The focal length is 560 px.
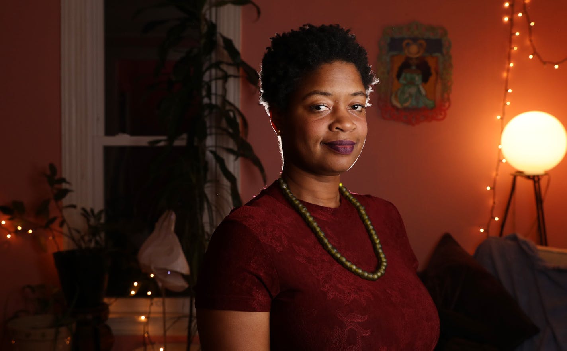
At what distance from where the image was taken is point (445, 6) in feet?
10.1

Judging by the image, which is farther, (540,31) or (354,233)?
(540,31)

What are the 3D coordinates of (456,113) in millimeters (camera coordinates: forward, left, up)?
(3107, -958, 345)

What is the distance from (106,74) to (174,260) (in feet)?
4.18

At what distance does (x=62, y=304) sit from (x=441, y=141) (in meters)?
2.27

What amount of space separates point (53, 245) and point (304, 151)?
8.06ft

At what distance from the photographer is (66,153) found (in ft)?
10.1

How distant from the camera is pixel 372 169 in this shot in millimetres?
3127

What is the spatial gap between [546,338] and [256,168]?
64.8 inches

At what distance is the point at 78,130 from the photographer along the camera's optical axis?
310cm

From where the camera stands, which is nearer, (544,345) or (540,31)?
(544,345)

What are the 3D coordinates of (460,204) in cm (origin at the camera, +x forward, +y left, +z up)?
(313, -99, -16)

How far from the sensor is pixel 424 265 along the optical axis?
3.16 metres

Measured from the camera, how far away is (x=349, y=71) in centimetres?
110

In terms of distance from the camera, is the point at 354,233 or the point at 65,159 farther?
the point at 65,159

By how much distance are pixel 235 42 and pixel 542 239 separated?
194 cm

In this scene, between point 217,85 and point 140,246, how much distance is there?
1042mm

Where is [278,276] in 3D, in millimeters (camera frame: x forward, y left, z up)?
(951, 8, -171)

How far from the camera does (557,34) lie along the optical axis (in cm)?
307

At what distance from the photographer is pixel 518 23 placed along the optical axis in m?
3.06

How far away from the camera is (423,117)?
10.2 feet

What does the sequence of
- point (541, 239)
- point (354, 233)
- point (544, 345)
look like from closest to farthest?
point (354, 233) → point (544, 345) → point (541, 239)

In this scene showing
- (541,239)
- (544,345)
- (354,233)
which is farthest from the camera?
(541,239)
